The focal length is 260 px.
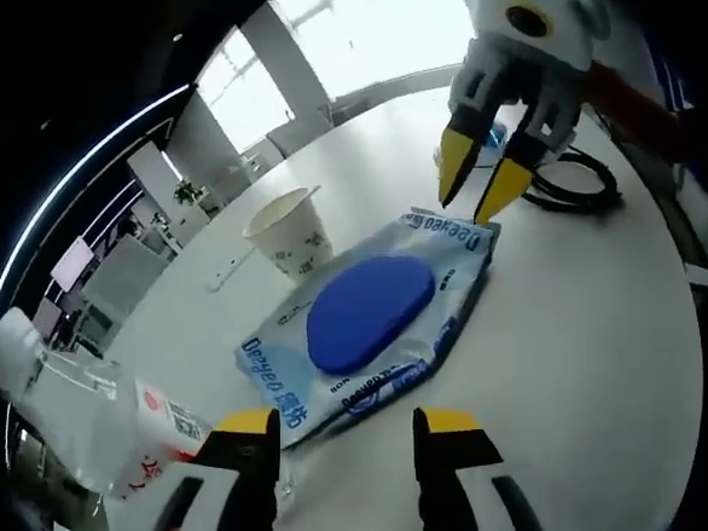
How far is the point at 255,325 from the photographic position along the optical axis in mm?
251

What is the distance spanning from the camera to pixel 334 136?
99.1 centimetres

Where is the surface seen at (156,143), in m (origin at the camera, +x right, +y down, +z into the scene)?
(-4.442, -2.941, 4.036)

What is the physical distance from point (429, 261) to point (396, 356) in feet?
0.265

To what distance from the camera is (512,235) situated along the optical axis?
19.1 cm

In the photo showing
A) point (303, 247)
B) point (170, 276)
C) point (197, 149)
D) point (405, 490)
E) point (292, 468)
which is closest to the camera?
point (405, 490)

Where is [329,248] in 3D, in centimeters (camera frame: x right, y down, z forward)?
(-2.4, -1.6, 24.4)

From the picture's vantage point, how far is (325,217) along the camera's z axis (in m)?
0.370

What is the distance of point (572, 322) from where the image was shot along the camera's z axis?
0.379ft

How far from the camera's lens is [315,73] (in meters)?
2.260

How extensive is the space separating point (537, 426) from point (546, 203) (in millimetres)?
201

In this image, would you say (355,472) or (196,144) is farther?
(196,144)

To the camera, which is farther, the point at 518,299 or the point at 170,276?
the point at 170,276

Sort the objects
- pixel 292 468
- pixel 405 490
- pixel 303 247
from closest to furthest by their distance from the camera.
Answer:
pixel 405 490 < pixel 292 468 < pixel 303 247

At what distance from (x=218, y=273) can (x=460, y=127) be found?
428 mm

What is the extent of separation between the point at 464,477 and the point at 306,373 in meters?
0.136

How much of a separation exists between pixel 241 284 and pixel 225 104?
14.743 ft

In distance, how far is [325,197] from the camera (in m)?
0.434

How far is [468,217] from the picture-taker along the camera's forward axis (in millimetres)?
234

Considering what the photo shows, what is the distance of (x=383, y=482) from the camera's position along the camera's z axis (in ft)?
0.329

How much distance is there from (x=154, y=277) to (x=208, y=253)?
0.863 metres

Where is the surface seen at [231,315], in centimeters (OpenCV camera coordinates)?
(-15.4, 5.9, 29.0)

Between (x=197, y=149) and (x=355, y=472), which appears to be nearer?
(x=355, y=472)
